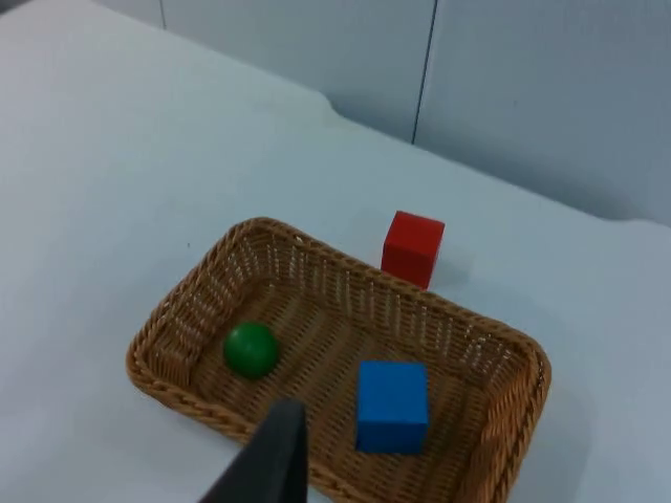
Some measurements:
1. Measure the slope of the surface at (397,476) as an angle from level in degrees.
3 deg
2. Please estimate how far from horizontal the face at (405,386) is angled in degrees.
0 deg
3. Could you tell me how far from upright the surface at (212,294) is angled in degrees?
21 deg
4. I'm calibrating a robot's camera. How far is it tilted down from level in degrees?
48 deg
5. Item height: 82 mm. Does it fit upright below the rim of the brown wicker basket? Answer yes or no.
no
